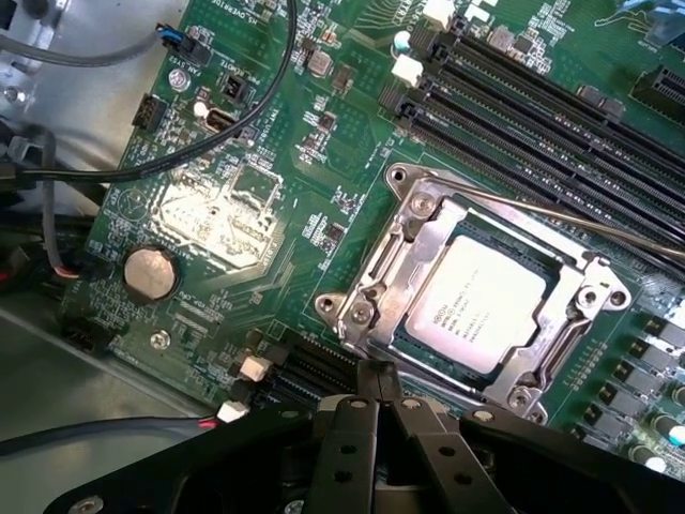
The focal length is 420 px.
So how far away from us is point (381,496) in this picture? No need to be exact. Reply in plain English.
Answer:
Its depth is about 79 mm.
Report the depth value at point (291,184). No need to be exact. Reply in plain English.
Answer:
I'd say 158 mm.
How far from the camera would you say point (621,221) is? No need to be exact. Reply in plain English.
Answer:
151 mm.
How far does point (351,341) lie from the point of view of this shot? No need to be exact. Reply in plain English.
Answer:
Looks like 162 mm.
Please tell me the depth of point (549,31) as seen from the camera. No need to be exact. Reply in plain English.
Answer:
Around 144 mm.
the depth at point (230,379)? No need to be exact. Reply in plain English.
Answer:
Somewhere near 172 mm.
